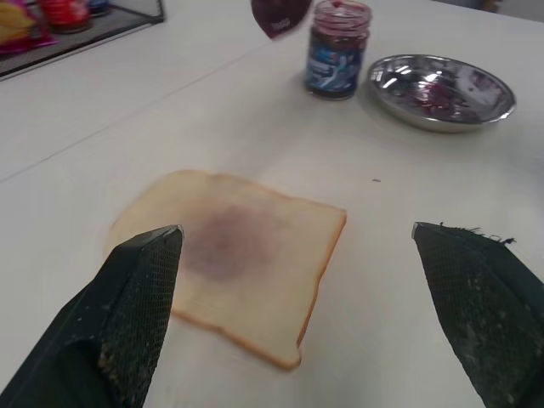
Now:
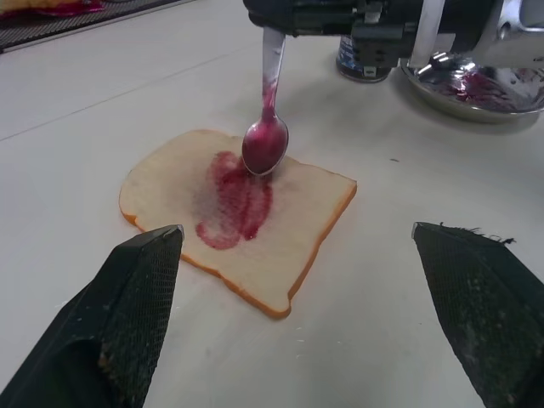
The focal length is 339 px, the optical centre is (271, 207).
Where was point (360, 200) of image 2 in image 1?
[350, 228]
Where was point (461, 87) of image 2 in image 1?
[426, 98]
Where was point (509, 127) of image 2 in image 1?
[475, 135]
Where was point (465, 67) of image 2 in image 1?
[426, 78]
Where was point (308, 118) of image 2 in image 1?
[286, 145]
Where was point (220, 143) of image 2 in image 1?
[204, 183]
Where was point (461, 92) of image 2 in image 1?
[426, 103]
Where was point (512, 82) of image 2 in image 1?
[470, 89]
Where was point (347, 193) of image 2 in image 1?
[338, 224]
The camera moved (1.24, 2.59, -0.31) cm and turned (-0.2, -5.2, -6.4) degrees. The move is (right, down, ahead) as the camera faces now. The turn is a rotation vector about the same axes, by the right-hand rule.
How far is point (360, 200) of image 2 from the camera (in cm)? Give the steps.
Same point in image 1: (350, 228)
Lens distortion: small
Corrected for the turn = (350, 228) rotated by (0.2, 5.2, 6.4) degrees = (380, 238)
Disparity in y = 238 − 200 = 38 px
Pixels from centre = 238 − 207 = 31 px
Depth = (focal length × move down − pixels from centre × move ahead) ÷ disparity = (339 × 2.59 − 31 × (-0.31)) ÷ 38 = (878.01 − (-9.61)) ÷ 38 = 887.62 ÷ 38 = 23.4 cm
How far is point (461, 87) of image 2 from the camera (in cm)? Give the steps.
Same point in image 1: (426, 98)
Lens distortion: small
Corrected for the turn = (426, 98) rotated by (0.2, 5.2, 6.4) degrees = (477, 112)
Disparity in y = 112 − 87 = 25 px
Pixels from centre = 112 − 207 = -95 px
Depth = (focal length × move down − pixels from centre × move ahead) ÷ disparity = (339 × 2.59 − (-95) × (-0.31)) ÷ 25 = (878.01 − 29.45) ÷ 25 = 848.56 ÷ 25 = 33.9 cm
